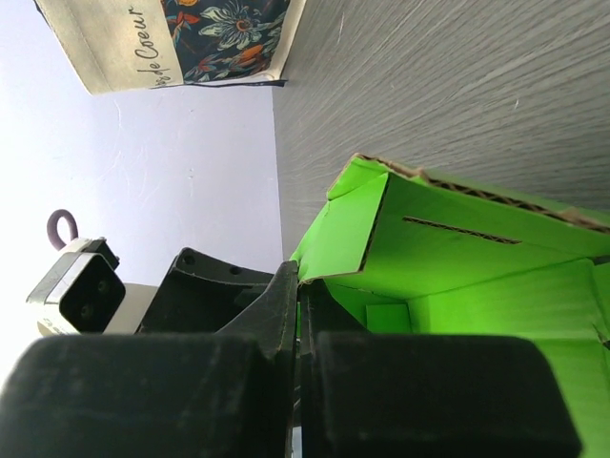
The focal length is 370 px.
The point at 210,38 — depth? Roughly is fine. Tell me briefly.
40cm.
The point at 484,114 — depth? Roughly is fine. Tell me briefly.
14cm.
The point at 492,313 — depth? Roughly is fine. Tell me briefly.
14cm.
